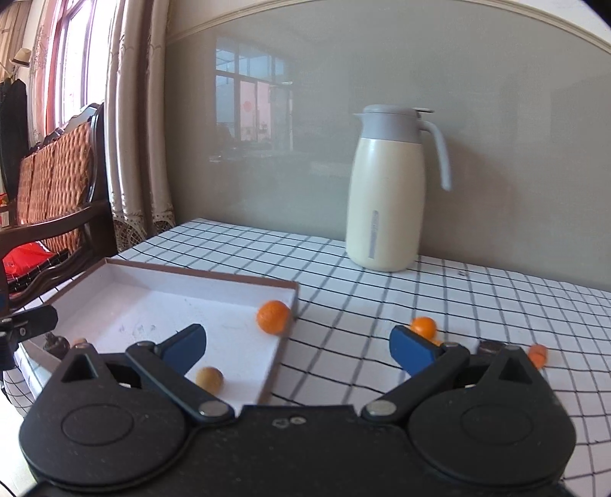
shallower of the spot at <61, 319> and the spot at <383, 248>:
The spot at <61, 319>.
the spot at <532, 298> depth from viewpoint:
36.7cm.
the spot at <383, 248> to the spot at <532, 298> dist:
29.2cm.
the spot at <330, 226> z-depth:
61.4cm.
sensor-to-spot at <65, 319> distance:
30.3cm.
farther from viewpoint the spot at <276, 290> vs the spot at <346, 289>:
The spot at <346, 289>.
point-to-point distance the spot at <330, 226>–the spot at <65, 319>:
53.7cm.
